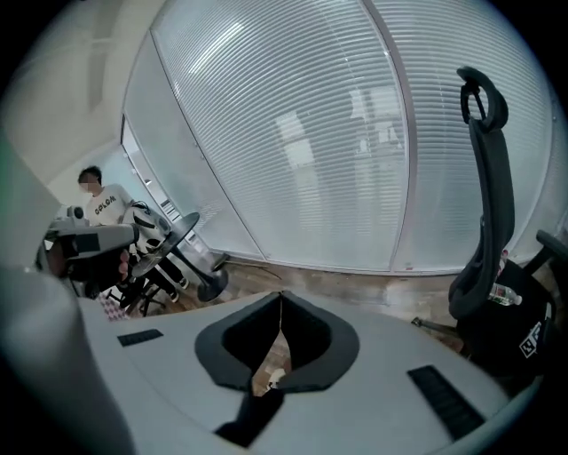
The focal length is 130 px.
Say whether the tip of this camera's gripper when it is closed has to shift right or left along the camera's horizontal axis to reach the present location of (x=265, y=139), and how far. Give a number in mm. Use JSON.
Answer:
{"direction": "left", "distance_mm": 82}

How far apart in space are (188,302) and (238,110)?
1827mm

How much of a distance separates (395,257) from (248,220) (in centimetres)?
110.2

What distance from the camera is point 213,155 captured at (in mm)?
771

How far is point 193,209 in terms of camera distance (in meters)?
1.318

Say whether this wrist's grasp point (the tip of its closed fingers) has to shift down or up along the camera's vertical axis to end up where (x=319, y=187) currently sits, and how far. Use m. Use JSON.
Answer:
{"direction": "up", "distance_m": 0.247}

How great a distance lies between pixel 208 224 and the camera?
4.571ft

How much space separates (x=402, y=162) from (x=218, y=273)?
6.015ft

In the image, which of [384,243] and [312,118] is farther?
[384,243]

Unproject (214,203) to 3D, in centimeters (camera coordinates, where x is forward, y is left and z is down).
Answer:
(107.6, 60.0, -19.7)

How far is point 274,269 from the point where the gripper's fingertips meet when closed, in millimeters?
1203

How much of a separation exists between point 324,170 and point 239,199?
0.629 metres

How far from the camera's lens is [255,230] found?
43.85 inches

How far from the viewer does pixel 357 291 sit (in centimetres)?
82.9

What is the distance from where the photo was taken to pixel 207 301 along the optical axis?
1.171 m

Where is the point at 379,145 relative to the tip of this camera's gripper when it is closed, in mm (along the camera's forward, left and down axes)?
(318, -394, -378)

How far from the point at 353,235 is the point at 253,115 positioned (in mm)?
852

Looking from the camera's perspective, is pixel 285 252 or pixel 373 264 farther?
pixel 285 252

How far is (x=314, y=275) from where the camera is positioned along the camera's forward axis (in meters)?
1.058

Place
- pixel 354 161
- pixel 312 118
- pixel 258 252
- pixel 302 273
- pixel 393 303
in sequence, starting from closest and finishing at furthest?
pixel 312 118 → pixel 354 161 → pixel 393 303 → pixel 302 273 → pixel 258 252

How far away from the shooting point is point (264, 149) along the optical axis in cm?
63.8

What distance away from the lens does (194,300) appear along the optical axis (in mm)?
1218

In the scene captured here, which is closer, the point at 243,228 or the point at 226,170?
the point at 226,170

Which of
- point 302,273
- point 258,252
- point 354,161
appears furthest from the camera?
point 258,252

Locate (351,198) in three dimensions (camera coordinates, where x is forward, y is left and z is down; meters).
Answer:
(0.622, -0.342, -0.137)

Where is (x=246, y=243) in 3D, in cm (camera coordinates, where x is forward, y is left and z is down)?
(129.4, 37.0, 17.0)

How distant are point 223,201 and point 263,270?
754 mm
